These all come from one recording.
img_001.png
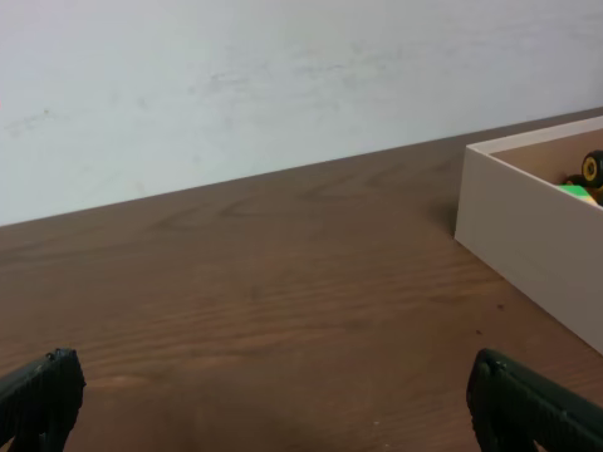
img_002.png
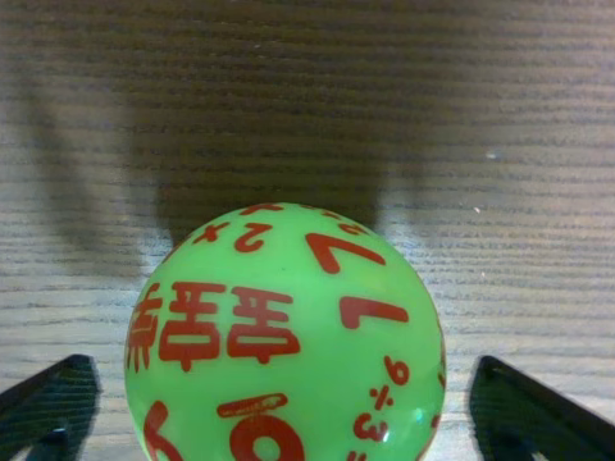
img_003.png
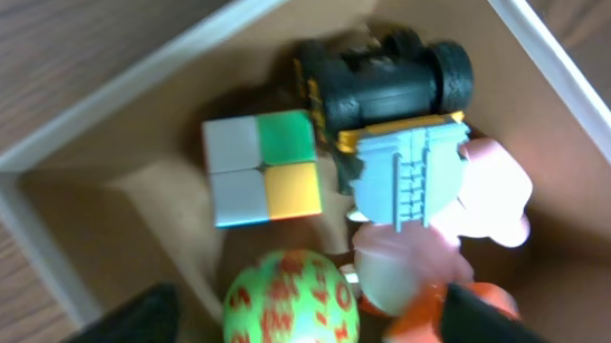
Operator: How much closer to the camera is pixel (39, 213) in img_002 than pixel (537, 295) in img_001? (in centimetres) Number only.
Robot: 23.9
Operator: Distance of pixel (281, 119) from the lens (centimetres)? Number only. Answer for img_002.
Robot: 10.5
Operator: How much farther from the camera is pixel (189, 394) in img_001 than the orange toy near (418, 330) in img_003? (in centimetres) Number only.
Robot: 13.6
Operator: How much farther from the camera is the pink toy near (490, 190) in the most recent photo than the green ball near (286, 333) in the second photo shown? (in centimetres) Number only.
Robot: 9.8
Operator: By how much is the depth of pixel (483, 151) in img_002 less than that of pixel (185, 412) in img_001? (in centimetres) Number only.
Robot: 16.2
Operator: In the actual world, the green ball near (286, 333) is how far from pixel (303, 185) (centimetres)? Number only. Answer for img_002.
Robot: 5.7
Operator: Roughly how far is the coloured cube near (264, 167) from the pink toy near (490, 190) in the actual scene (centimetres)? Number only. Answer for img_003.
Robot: 10.2
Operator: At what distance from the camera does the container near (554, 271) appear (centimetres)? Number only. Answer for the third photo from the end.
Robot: 32.1
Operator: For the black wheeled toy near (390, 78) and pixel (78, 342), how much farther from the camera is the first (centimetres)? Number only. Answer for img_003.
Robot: 8.1
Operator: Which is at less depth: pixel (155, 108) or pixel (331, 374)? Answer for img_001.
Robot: pixel (331, 374)
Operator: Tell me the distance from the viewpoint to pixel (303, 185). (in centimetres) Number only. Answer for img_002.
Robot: 11.2
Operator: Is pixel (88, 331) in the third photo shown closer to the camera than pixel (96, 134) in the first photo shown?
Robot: yep
